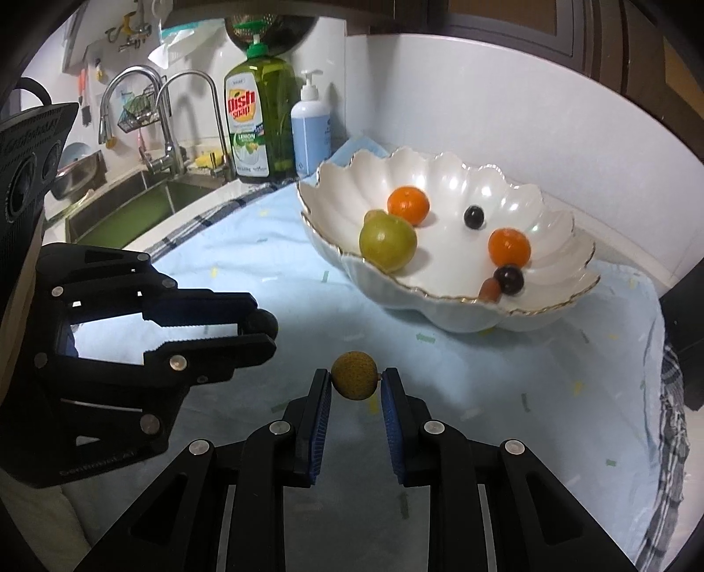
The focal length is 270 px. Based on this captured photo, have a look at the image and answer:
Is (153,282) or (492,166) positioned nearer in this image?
(153,282)

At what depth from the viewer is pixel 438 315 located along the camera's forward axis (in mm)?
152

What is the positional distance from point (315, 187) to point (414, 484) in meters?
0.244

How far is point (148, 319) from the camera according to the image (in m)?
0.100

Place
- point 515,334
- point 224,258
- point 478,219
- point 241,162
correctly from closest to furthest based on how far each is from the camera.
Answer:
point 515,334 → point 224,258 → point 478,219 → point 241,162

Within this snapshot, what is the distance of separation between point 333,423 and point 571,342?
21.1cm

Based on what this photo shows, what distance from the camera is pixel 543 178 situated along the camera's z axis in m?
0.267

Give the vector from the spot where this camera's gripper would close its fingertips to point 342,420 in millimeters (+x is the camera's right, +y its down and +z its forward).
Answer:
(-8, 33, 21)

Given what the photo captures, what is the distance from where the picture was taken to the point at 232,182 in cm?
43.1

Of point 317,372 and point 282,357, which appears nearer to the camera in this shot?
point 317,372

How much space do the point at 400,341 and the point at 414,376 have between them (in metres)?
0.029

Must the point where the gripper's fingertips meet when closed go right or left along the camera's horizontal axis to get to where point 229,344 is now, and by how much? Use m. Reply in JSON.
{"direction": "left", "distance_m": 0.053}

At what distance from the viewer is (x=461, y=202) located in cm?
30.8

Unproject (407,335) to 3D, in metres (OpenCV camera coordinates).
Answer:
(0.037, 0.024, 0.192)

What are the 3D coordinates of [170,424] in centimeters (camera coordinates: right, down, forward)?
(-6.3, 4.1, 7.0)

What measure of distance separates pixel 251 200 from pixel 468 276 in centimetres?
28.9

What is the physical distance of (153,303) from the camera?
99 millimetres

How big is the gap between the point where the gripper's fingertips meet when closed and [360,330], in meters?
0.069

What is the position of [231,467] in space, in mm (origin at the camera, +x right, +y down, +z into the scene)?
(-36, 48, 63)

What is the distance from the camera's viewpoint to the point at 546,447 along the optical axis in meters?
0.126

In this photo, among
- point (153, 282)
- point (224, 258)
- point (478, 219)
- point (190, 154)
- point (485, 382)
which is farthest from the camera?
point (190, 154)

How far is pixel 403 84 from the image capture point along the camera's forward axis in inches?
11.06

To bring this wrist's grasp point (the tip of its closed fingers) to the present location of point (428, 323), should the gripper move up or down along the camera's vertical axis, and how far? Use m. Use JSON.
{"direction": "up", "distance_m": 0.021}

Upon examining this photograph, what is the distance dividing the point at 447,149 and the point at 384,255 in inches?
9.31

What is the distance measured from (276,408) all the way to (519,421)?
15.7cm

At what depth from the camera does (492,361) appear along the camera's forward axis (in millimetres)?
175

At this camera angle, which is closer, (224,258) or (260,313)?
(260,313)
